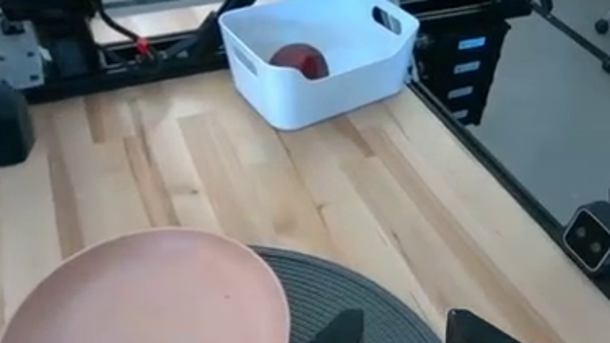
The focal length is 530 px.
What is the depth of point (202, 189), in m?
0.505
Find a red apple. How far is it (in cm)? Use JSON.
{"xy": [298, 56], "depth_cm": 57.0}
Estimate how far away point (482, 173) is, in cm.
54.9
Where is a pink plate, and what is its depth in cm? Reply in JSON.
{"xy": [147, 334], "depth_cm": 38.9}
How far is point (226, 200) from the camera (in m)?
0.497
